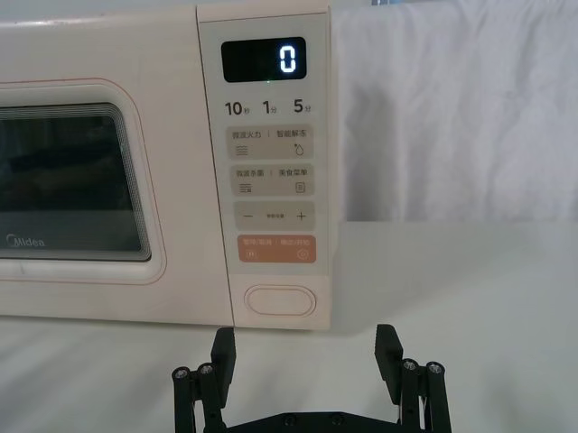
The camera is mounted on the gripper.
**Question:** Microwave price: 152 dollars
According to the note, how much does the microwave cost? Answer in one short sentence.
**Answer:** The microwave costs 152 dollars.

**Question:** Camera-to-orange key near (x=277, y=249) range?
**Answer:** 26.7cm

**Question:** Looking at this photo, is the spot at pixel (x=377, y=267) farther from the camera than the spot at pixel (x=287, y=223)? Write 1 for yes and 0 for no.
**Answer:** 1

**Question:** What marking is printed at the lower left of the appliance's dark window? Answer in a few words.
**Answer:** The brand name Midea

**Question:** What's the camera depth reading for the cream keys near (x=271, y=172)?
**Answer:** 24.5cm

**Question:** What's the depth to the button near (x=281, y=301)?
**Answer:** 28.5cm

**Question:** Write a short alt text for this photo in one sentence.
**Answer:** A black two-fingered gripper reaches toward a cream-coloured microwave on a white surface.

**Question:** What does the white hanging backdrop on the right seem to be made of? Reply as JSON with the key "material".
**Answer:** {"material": "fabric"}

